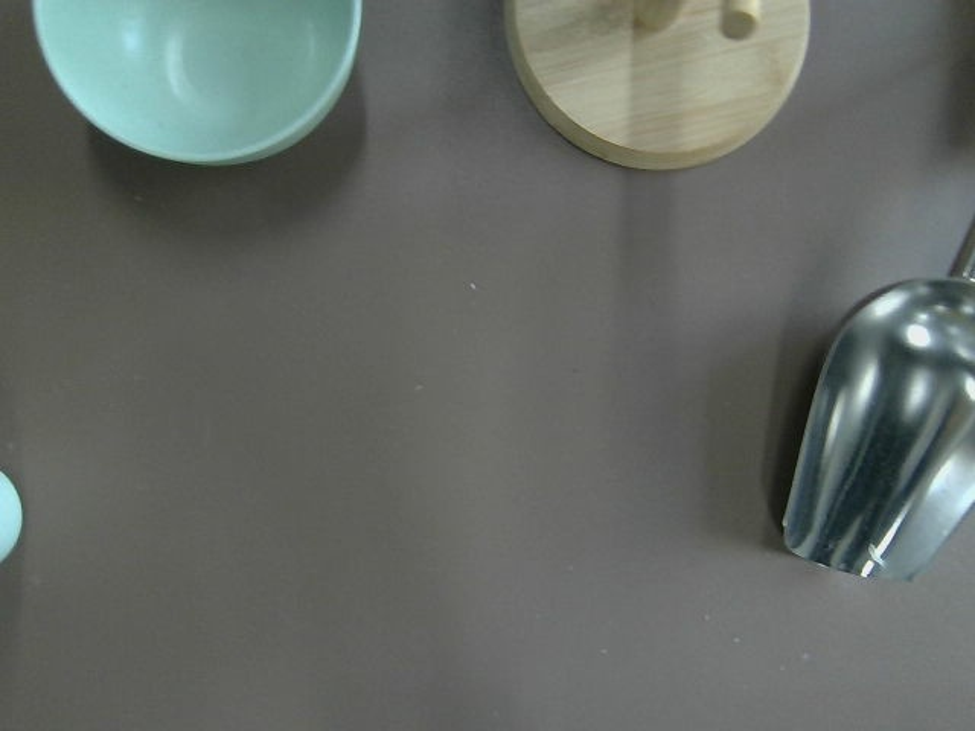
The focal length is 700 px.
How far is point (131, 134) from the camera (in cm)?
29.8
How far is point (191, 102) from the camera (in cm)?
34.2
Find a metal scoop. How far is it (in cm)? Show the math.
Position in the image: (885, 472)
Endpoints: (863, 574), (934, 279)
Apparent size = sqrt((934 - 863)^2 + (574 - 279)^2) = 303 px
Actual size ≈ 14.3 cm
Distance from the camera = focal length * actual size / apparent size = 700 * 14.3 / 303 = 33.0 cm
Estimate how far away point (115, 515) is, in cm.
34.4
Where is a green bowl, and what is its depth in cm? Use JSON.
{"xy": [207, 82], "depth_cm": 34.3}
